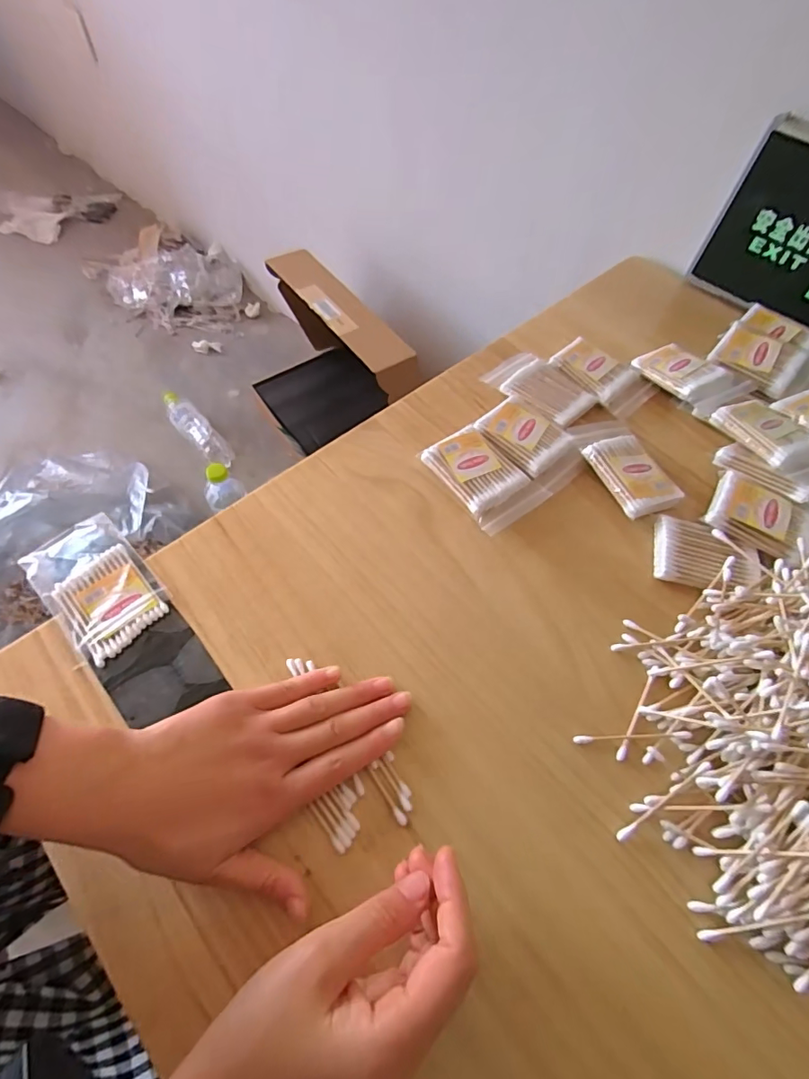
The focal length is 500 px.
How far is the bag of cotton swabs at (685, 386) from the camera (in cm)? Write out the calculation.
Edge pixels: (639, 356), (734, 403)
True span ≈ 9.8 cm
Span in pixels = √((734 − 639)² + (403 − 356)²) = 106 px
Distance = focal length × true span ÷ span in pixels = 500 × 9.8 ÷ 106 = 46.2 cm
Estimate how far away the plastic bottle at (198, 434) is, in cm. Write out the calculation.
Edge pixels: (165, 393), (229, 467)
True span ≈ 21.0 cm
Span in pixels = √((229 − 165)² + (467 − 393)²) = 98 px
Distance = focal length × true span ÷ span in pixels = 500 × 21.0 ÷ 98 = 107.1 cm
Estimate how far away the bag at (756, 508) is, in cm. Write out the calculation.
Edge pixels: (714, 491), (799, 537)
True span ≈ 7.4 cm
Span in pixels = √((799 − 714)² + (537 − 491)²) = 97 px
Distance = focal length × true span ÷ span in pixels = 500 × 7.4 ÷ 97 = 38.1 cm
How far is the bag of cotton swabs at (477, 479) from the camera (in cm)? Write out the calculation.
Edge pixels: (448, 436), (520, 517)
True span ≈ 8.9 cm
Span in pixels = √((520 − 448)² + (517 − 436)²) = 108 px
Distance = focal length × true span ÷ span in pixels = 500 × 8.9 ÷ 108 = 41.2 cm
